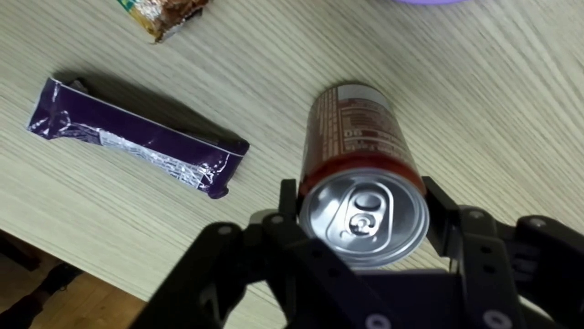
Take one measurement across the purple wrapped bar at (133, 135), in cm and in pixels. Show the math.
True span ≈ 13.3 cm
Edge pixels: (38, 101), (234, 171)
Apparent span = √((234 − 38)² + (171 − 101)²) = 208 px
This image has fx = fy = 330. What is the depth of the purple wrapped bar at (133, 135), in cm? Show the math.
Depth = focal length × true span / apparent span = 330 × 13.3 / 208 = 21.1 cm
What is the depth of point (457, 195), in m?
0.250
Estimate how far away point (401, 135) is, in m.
0.169
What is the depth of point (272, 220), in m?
0.123
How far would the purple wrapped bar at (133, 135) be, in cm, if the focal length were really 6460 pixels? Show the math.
Depth = focal length × true span / apparent span = 6460 × 13.3 / 208 = 413.1 cm
